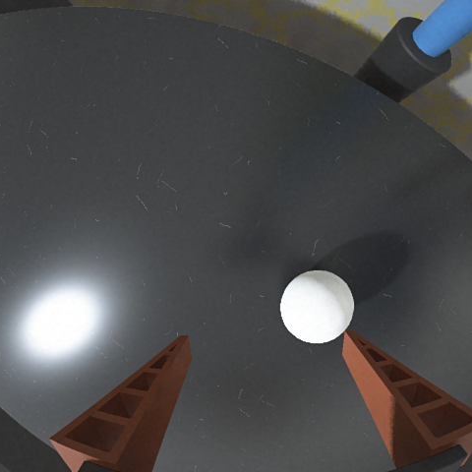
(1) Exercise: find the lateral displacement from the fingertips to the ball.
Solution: right by 1.6 inches
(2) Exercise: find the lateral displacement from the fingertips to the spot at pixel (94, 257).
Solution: left by 7.3 inches
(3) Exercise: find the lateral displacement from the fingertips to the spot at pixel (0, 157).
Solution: left by 14.7 inches
